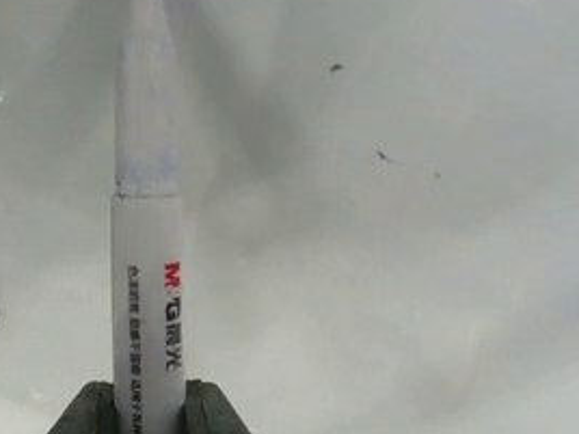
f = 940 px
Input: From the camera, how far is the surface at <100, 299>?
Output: 7.4 in.
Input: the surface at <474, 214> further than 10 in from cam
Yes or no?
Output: No.
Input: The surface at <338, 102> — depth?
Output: 5.3 in.
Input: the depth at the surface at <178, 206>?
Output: 5.1 in.
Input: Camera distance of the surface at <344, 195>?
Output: 5.9 in.
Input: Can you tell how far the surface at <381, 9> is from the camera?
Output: 4.8 in.
